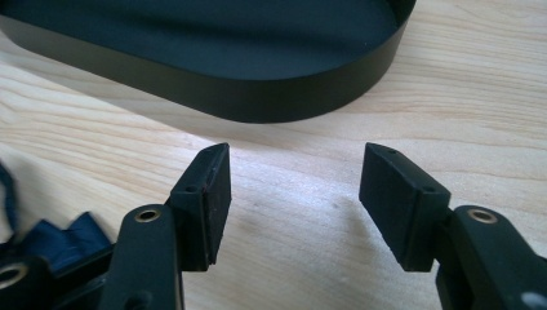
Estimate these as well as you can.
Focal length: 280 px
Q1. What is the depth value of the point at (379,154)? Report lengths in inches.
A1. 3.4 inches or so.

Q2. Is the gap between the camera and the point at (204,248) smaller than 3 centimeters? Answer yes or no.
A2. No.

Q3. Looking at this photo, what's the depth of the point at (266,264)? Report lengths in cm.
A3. Somewhere near 10.8 centimeters.

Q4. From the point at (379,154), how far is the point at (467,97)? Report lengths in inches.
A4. The distance is about 3.6 inches.

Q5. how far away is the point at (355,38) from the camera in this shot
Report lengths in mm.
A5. It's about 165 millimeters away.

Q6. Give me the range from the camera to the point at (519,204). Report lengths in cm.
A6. 11.3 centimeters or so.

